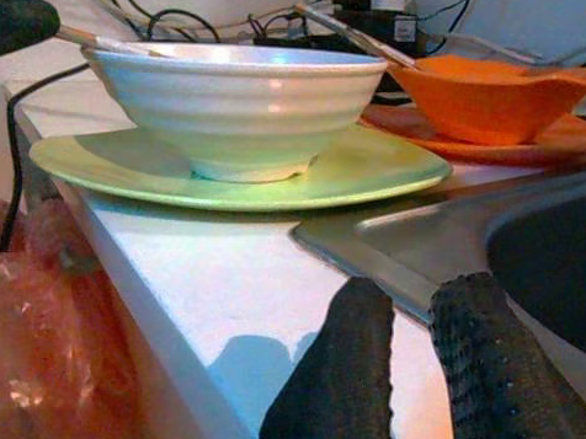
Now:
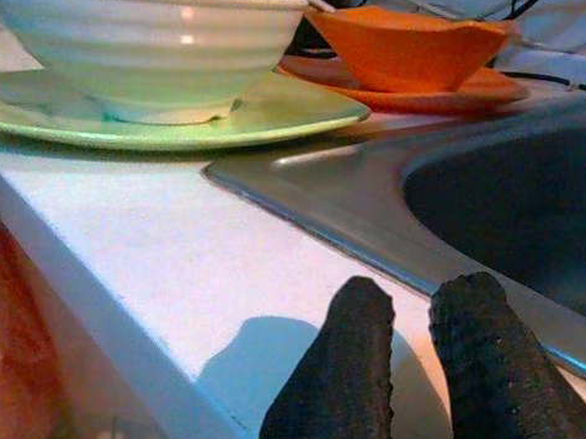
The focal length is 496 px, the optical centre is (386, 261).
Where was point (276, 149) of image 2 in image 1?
[360, 210]
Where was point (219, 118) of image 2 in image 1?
[299, 174]
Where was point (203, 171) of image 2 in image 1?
[291, 233]
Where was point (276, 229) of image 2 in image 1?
hidden
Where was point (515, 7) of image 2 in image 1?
out of view
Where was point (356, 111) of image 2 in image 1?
[435, 166]
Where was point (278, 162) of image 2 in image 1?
[362, 224]
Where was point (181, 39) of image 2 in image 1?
[273, 106]
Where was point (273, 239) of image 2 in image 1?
hidden
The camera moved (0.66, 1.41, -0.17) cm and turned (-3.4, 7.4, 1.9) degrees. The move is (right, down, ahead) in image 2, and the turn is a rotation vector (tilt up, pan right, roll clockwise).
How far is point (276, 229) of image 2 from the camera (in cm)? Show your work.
Same point in image 1: hidden, so can't triangulate
Estimated depth ≈ 17.9 cm
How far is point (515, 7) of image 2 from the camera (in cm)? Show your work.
Same point in image 1: out of view, so can't triangulate
Estimated depth ≈ 53.6 cm
